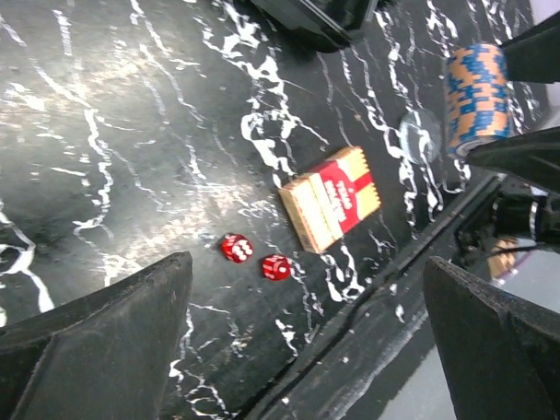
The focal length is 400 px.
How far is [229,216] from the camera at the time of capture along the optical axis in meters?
0.332

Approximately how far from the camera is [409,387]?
1.548 feet

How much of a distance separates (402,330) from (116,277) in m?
0.326

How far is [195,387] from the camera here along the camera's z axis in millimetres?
325

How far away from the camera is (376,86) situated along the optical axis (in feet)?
1.353

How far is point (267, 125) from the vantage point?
346 millimetres

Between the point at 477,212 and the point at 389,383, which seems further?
the point at 477,212

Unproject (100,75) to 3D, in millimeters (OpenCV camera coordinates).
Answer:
(-119, -90, 276)

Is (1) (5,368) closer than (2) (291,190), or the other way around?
(1) (5,368)

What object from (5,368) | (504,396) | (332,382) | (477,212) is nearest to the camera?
(5,368)

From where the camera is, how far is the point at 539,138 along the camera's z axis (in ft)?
0.711

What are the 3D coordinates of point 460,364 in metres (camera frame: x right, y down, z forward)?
(0.050, 0.043, 0.106)

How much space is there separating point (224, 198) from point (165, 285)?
0.207 m

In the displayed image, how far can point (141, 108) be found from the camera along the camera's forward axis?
291 millimetres

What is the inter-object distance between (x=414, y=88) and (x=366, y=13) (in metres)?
0.142

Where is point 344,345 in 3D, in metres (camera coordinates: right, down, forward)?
(0.069, 0.143, 0.413)

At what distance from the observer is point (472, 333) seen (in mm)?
98

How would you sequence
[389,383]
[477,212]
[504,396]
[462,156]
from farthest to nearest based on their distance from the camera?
[477,212]
[389,383]
[462,156]
[504,396]

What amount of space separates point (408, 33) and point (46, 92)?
35.9 centimetres

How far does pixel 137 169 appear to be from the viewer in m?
0.292

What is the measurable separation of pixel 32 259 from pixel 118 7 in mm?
175

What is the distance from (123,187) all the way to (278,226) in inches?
5.22

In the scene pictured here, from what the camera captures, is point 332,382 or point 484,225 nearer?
point 332,382
